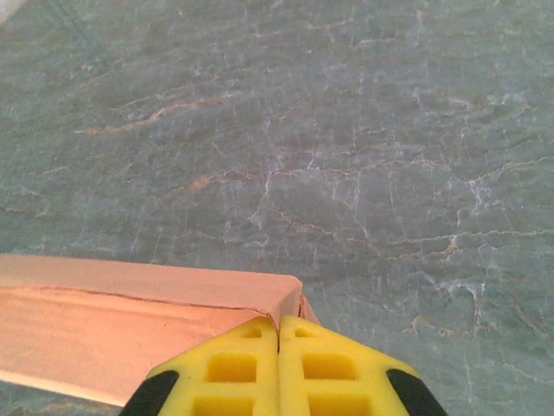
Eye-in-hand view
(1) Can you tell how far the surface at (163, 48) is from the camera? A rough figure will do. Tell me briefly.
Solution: I'd estimate 411 millimetres.
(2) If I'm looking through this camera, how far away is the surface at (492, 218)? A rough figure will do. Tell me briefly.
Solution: Estimated at 212 millimetres.
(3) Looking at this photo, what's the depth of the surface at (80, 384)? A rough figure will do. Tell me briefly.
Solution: The camera is 114 millimetres from the surface at (80, 384).
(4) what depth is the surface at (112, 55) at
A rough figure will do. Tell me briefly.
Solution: It's 432 millimetres away.
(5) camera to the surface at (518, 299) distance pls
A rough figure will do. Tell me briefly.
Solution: Looks like 186 millimetres.
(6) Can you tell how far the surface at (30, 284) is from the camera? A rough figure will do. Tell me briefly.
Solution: The depth is 118 millimetres.
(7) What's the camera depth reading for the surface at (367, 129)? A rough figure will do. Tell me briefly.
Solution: I'd say 272 millimetres.
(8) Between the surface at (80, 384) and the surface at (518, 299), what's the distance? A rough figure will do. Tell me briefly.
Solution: ~213 millimetres
